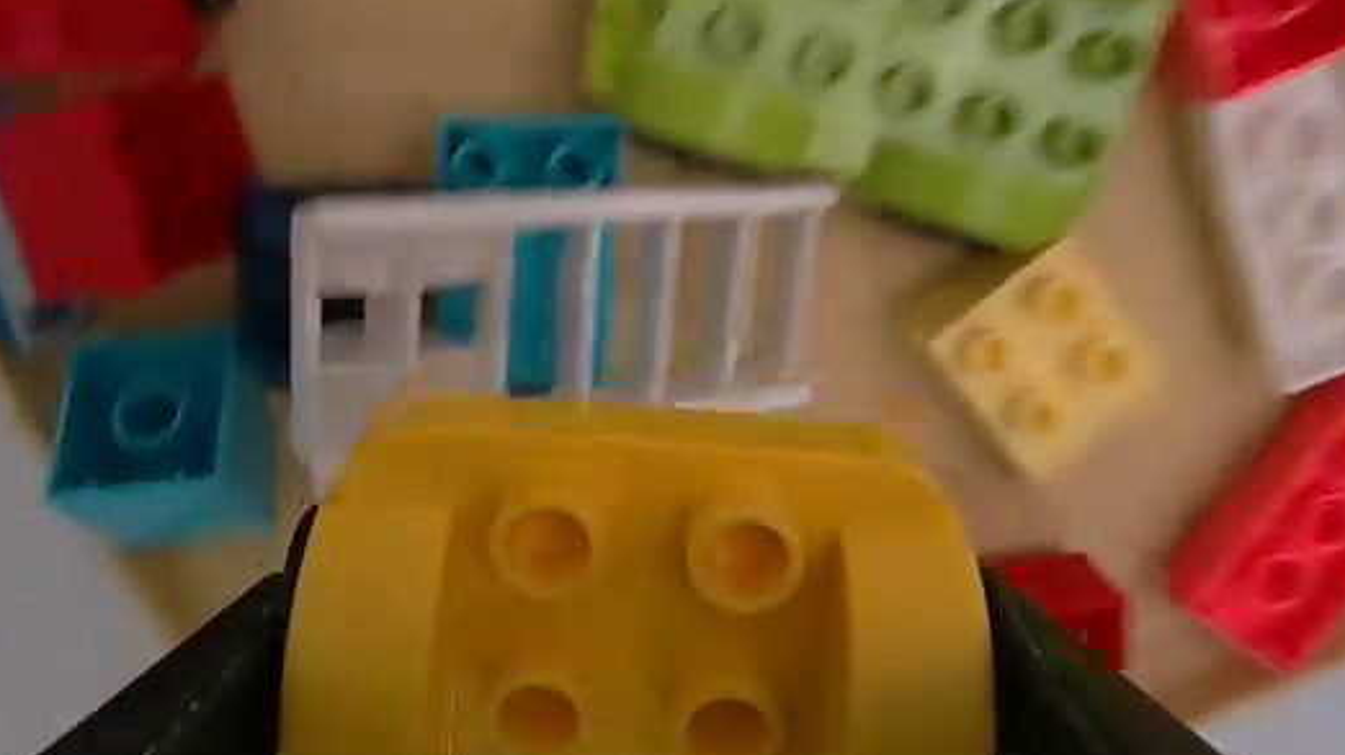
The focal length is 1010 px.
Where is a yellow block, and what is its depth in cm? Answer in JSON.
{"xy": [606, 642], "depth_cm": 8.5}
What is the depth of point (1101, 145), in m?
0.181
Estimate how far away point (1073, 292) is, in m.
0.191
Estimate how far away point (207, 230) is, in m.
0.183
